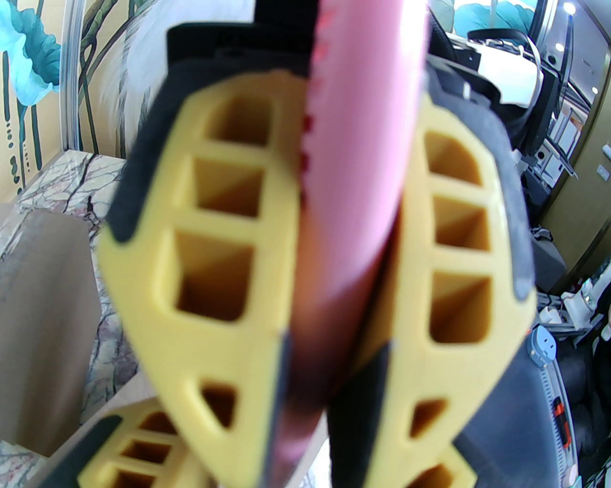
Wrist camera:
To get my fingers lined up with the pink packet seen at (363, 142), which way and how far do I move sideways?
13 millimetres to the right
